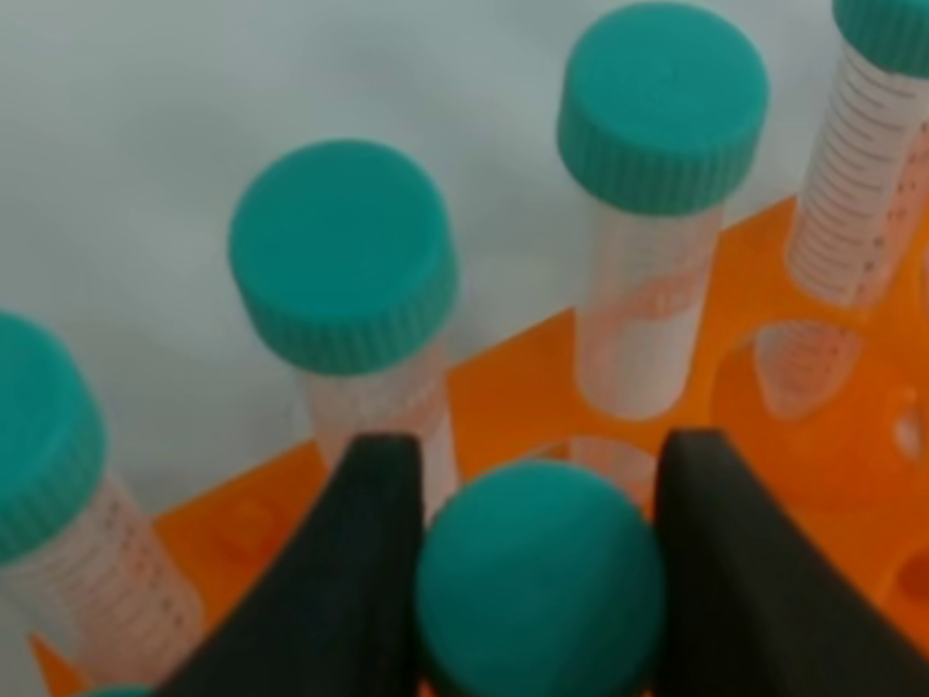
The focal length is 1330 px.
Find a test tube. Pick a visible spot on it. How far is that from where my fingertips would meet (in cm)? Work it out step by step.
Where the fingertips would meet: at (540, 530), depth ≈ 12.4 cm
Test tube: at (539, 594), depth ≈ 10.2 cm
Ahead = object depth - fingertip depth = 10.2 - 12.4 = -2.2 cm
Right of the fingertips ≈ -0.1 cm
Down from the fingertips ≈ 0.0 cm
Distance = √(ahead² + right² + down²) = √((-2.2)² + (-0.1)² + 0.0²) = 2.2 cm
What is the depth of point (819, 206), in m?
0.176
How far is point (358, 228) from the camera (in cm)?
12.7
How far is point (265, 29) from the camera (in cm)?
29.7
